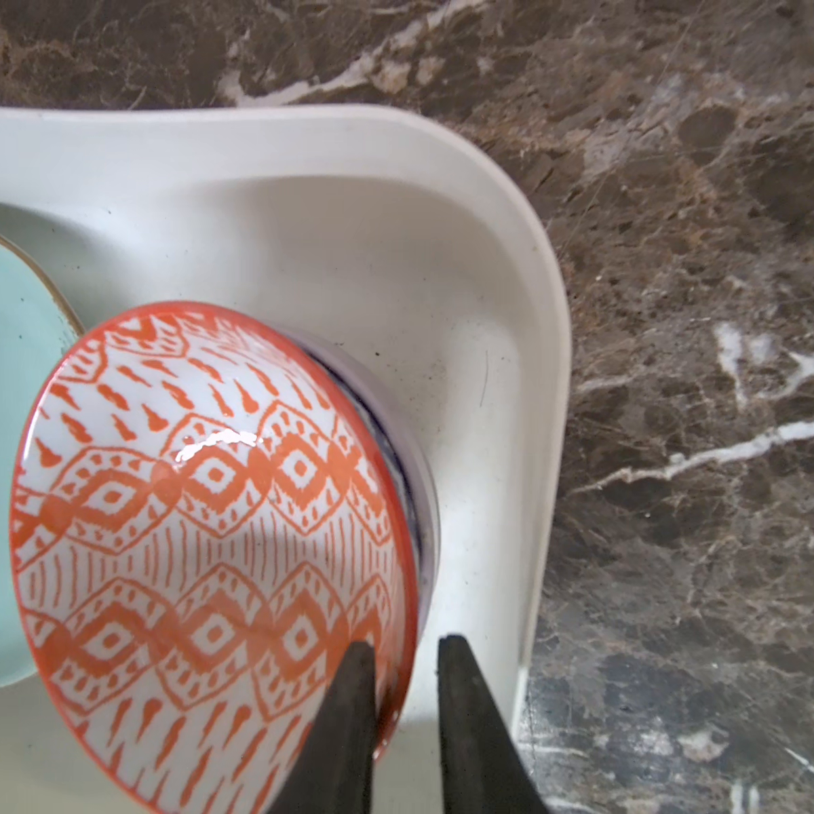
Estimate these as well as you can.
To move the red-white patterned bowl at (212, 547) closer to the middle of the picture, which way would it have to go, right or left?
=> right
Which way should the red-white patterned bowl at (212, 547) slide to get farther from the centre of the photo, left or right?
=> left
